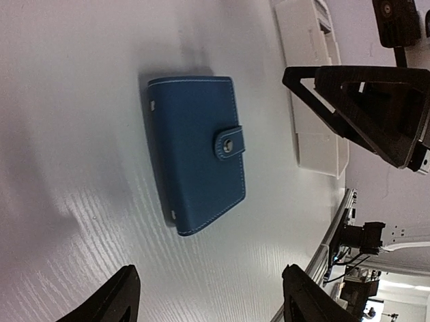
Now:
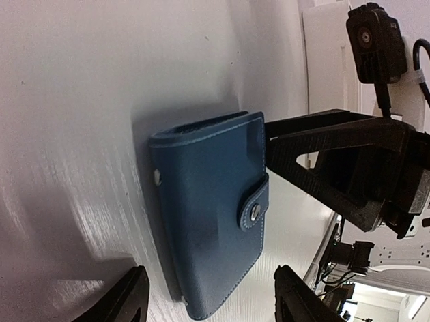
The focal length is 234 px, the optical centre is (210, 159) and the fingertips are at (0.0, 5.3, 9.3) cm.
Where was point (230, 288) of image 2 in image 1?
[214, 214]
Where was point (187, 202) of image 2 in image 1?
[172, 122]
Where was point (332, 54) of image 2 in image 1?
[303, 37]
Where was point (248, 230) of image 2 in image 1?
[224, 161]
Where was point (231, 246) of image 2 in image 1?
[211, 171]
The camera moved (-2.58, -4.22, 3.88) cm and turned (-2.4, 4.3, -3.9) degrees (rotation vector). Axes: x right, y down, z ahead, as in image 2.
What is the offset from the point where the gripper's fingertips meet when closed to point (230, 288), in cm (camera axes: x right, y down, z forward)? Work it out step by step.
Same point in image 1: (214, 214)
Lens distortion: too large to triangulate
Depth ≈ 12.8 cm
Right of the camera ≈ 1.2 cm
Down from the camera ≈ 7.9 cm
Offset = (right, down, depth) - fingertips = (1.2, 7.9, 12.8) - (0.0, 5.3, 9.3) = (1.2, 2.6, 3.5) cm
Would closing now pinch that exact spot? no
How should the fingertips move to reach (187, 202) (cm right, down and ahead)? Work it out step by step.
Same point in image 1: (172, 122)
Lens distortion: small
Without the rotation = (172, 122) rotated by (2.4, -4.3, 3.9) degrees = (156, 108)
Parallax in y = 108 - 202 = -94 px
Pixels from centre = 108 - 159 = -51 px
Depth = (focal length * move down - pixels from centre * move ahead) / parallax = (234 * (-4.22) - (-51) * 3.88) / (-94) = (-987.48 - (-197.88)) / (-94) = -789.6 / (-94) = 8.4 cm
Right of the camera = (x - centre x) * depth / focal length = (187 - 210) * 8.4 / 234 = -0.8 cm
Down from the camera = (y - centre y) * depth / focal length = (202 - 159) * 8.4 / 234 = 1.5 cm
Offset = (right, down, depth) - fingertips = (-0.8, 1.5, 8.4) - (0.0, 5.3, 9.3) = (-0.8, -3.8, -0.9) cm
Would closing now pinch that exact spot? no
